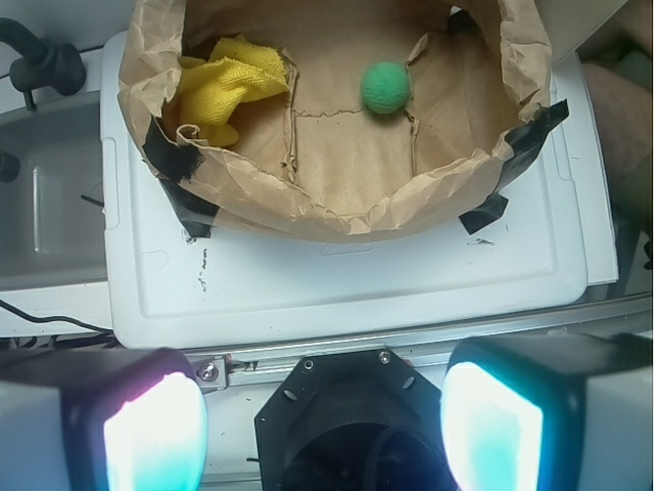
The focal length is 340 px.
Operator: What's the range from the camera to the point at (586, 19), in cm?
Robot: 23.4 cm
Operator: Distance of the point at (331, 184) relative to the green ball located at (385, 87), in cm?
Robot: 9.3 cm
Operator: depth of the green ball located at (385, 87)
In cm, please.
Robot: 27.9 cm
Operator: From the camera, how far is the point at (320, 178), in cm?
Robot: 29.7 cm
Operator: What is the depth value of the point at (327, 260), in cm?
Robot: 29.4 cm
